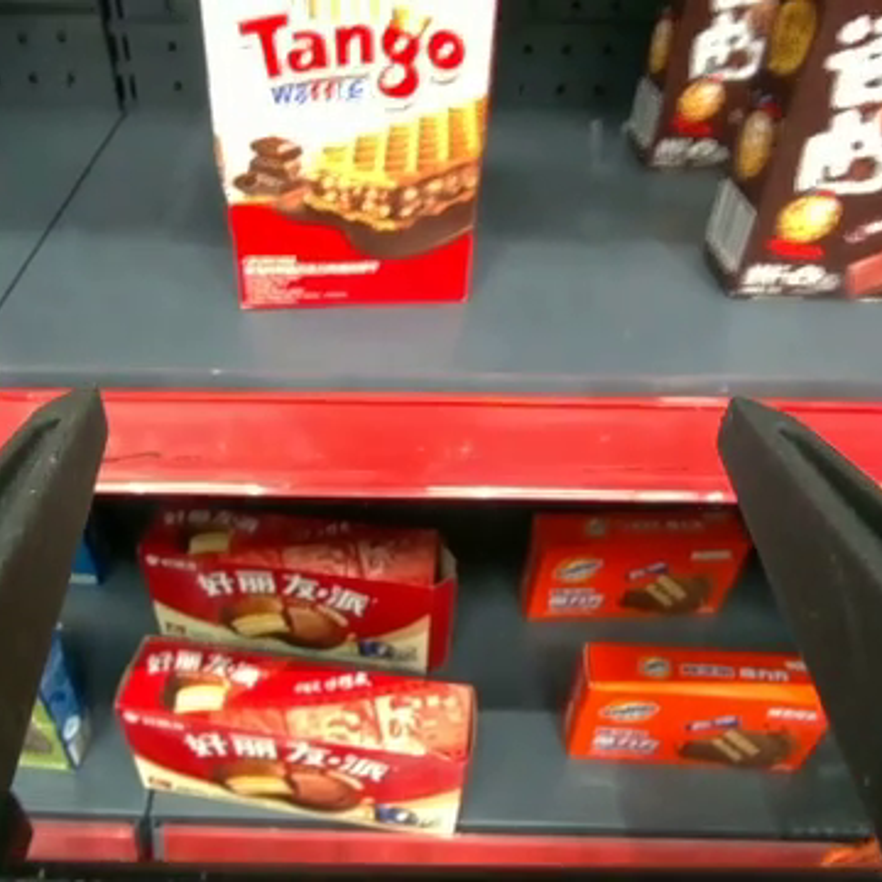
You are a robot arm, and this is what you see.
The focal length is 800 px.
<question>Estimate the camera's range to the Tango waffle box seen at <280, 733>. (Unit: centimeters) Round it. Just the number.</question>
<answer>50</answer>
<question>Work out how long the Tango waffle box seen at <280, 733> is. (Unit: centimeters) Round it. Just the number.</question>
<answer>22</answer>
